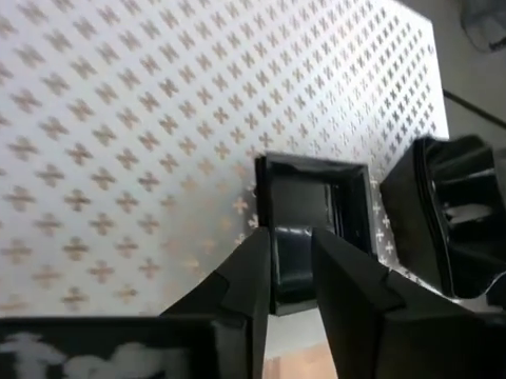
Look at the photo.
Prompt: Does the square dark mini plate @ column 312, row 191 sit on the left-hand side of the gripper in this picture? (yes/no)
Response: No.

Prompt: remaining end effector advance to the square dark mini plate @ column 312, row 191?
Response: 5.3 cm forward.

